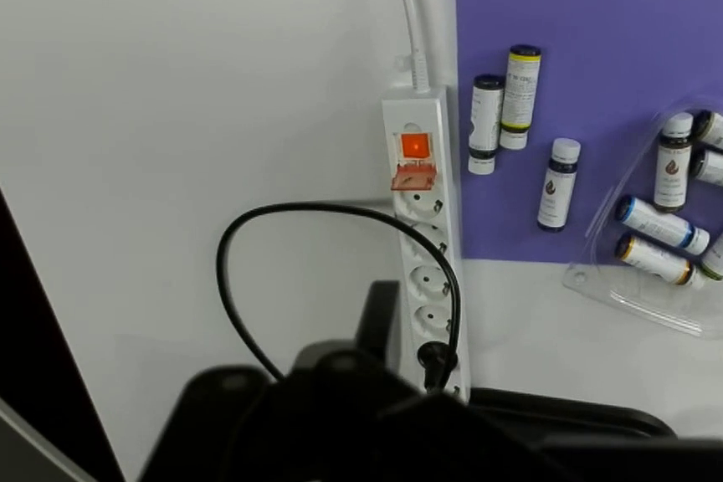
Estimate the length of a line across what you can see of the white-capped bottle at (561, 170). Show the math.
Physical span ≈ 7.9 cm
Opposite edges: (549, 229), (568, 138)
Span in pixels = √((568 - 549)² + (229 - 138)²) = 93 px
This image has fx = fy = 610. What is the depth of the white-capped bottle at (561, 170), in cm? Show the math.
Distance = focal length × physical span / span in pixels = 610 × 7.9 / 93 = 51.8 cm
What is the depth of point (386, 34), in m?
0.49
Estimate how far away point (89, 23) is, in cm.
52.2
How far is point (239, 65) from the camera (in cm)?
51.9
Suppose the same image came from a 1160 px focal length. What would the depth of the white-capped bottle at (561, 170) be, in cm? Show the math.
Distance = focal length × physical span / span in pixels = 1160 × 7.9 / 93 = 98.5 cm
